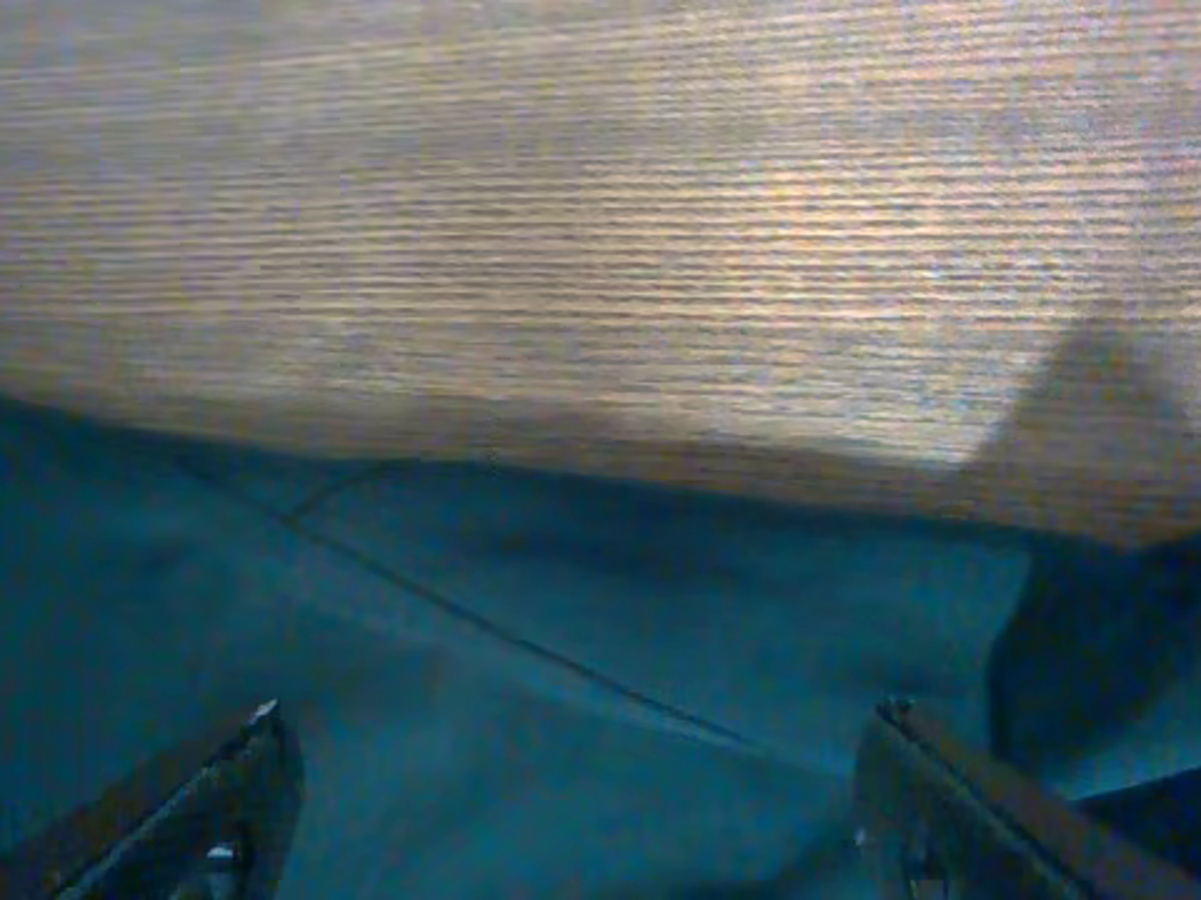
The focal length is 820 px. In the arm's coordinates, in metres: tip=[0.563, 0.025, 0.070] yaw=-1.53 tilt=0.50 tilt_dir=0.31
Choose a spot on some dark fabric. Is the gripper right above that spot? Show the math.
Dark fabric: at (576, 661)
Going straight down, the gripper lands at: (622, 640)
Gap right in the picture ~ -0.009 m
Gap up in the picture ~ -0.005 m
Picture right, in the arm's axes = (cos(yaw), sin(yaw)) = (cos(-1.53), sin(-1.53)) = (0.041, -0.999)
Picture up, in the arm's axes = (-sin(yaw), cos(yaw)) = (0.999, 0.041)
Move = gap right * picture right + gap up * picture up = -0.009 * (0.041, -0.999) + (-0.005) * (0.999, 0.041) = (-0.005, 0.009) m
New position = tip + move = (0.563, 0.025) + (-0.005, 0.009) = (0.558, 0.034) m
Distance to move = sqrt((-0.005)**2 + 0.009**2) = 0.010 m
Lined up (within 0.02 m)? 0.010 < 0.02, so yes
